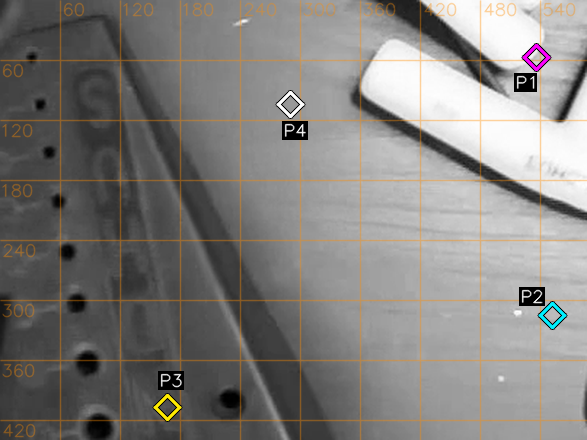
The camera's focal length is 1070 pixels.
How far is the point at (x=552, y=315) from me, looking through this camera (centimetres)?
Roughly 35.0 centimetres.
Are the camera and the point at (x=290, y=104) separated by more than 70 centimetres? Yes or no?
No.
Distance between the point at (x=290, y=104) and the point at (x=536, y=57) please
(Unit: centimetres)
Just about 7.7 centimetres.
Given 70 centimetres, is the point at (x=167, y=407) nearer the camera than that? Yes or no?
Yes.
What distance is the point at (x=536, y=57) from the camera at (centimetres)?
It's roughly 35.2 centimetres from the lens.
